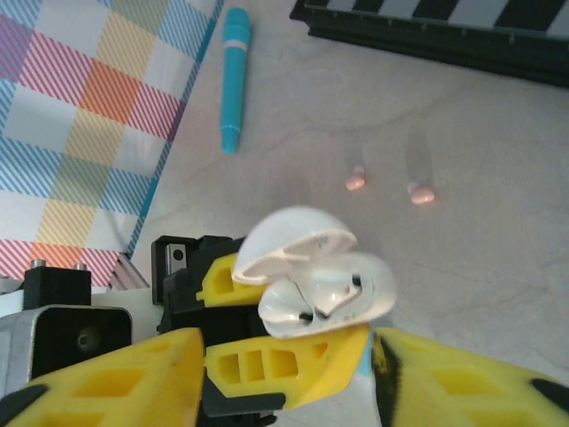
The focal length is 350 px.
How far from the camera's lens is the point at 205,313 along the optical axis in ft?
0.537

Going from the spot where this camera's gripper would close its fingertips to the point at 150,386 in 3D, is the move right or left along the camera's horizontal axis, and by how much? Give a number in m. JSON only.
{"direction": "left", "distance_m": 0.025}

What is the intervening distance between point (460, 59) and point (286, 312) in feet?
1.040

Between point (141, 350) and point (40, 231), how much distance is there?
0.696 meters

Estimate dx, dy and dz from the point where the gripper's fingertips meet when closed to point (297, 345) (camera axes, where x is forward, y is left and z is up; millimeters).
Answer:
(30, -5, -11)

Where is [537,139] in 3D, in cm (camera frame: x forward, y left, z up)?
(27.8, -20.6, 6.1)

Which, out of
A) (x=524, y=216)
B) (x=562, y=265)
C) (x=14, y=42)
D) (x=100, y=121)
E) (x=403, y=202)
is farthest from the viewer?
(x=100, y=121)

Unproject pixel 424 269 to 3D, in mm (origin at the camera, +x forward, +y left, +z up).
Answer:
(318, -132, -50)

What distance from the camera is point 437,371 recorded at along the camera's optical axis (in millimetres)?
68

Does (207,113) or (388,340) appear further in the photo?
(207,113)

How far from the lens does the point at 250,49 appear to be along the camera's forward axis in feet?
1.869

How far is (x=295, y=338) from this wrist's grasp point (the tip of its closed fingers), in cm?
3.3

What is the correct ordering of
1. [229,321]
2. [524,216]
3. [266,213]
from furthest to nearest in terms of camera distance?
1. [266,213]
2. [524,216]
3. [229,321]

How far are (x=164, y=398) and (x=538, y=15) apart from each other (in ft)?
1.115

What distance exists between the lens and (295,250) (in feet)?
0.366

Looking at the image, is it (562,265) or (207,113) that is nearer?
(562,265)

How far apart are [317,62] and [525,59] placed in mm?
253

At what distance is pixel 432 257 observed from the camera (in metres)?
0.316

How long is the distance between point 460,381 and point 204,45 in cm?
77.9

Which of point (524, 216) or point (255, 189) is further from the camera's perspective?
point (255, 189)

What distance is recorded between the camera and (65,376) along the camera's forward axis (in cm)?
6.6

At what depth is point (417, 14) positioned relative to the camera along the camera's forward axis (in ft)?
1.067

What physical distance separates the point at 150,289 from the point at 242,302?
0.197 ft

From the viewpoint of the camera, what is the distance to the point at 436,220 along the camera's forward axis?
0.319 metres

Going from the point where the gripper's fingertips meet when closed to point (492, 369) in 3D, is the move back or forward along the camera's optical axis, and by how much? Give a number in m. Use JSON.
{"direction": "back", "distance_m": 0.026}

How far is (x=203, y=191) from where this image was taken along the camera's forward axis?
58.5 cm

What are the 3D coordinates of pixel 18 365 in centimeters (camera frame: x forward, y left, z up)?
(10.8, 8.2, -4.7)
